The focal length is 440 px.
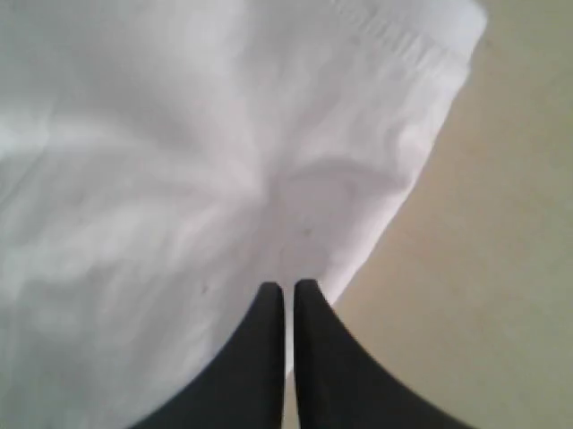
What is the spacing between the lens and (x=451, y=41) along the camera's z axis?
0.505 feet

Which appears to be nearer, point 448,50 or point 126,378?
point 448,50

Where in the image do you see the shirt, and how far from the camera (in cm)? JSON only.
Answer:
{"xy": [179, 134], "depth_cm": 17.6}

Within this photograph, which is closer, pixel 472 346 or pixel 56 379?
pixel 472 346

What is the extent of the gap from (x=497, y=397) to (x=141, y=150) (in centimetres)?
16.0

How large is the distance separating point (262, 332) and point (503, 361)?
0.342 feet

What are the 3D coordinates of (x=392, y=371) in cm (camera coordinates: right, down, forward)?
(3.8, 6.2, 15.9)

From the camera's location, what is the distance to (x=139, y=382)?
183mm

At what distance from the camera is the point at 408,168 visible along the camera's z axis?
0.512ft

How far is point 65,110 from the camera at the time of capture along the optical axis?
186 mm

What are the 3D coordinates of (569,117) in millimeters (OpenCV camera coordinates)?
(93, -26, 146)

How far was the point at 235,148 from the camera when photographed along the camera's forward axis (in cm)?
17.2

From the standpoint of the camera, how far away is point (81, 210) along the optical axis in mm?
184

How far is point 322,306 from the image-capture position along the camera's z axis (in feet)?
0.33

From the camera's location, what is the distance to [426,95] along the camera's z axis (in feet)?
0.51

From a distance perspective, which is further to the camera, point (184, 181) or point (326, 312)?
point (184, 181)

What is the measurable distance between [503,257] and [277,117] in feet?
0.31
